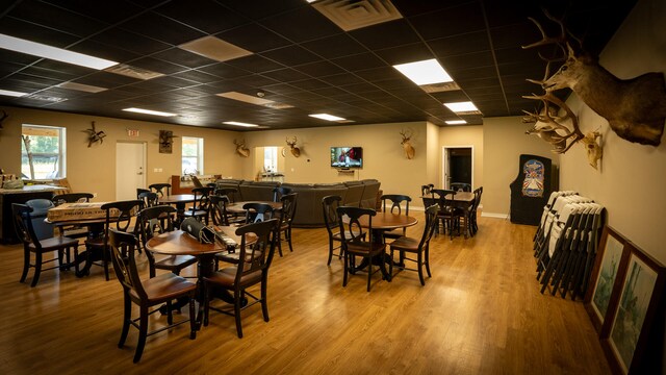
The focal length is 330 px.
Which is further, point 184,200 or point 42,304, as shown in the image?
point 184,200

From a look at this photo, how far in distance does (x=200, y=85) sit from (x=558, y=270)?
5.75 meters

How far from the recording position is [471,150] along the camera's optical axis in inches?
428

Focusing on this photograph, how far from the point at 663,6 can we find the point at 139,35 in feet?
14.2

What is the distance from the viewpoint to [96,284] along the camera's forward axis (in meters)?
3.76

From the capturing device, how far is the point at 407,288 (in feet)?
12.4

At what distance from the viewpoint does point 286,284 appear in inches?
150

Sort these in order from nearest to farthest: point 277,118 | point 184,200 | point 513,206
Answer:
point 184,200
point 513,206
point 277,118

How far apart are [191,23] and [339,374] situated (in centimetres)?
322

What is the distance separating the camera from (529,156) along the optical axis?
293 inches

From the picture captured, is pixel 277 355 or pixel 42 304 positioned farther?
pixel 42 304

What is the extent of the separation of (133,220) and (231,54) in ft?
17.5

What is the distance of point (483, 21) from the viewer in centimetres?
298

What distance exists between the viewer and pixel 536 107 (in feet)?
23.6

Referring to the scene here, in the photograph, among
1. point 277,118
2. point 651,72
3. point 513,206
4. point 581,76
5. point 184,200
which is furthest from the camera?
point 277,118

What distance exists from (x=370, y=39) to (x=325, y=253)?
3.14m

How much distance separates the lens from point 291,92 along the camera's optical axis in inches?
237

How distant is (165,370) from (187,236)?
1.10m

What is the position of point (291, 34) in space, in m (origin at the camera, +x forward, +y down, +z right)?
(3.32, -1.55, -0.42)

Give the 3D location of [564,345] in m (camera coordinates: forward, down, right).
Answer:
(2.60, 1.25, 1.84)

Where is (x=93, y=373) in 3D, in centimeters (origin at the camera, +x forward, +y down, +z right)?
(219, 124, -161)

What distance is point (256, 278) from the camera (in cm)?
284

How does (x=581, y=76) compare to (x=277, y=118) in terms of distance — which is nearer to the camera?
(x=581, y=76)
